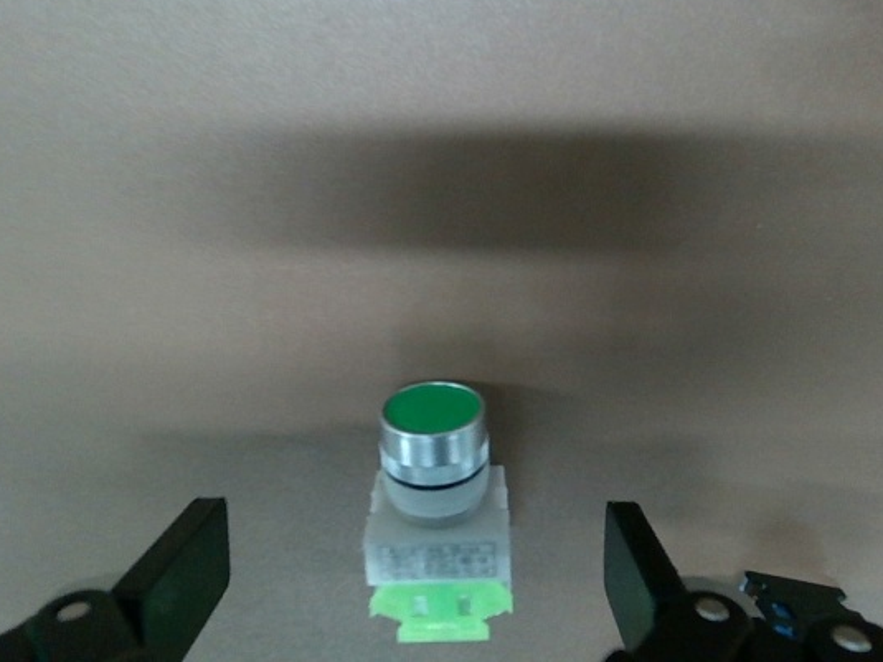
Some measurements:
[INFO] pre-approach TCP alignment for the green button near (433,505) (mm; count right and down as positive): 4, -4
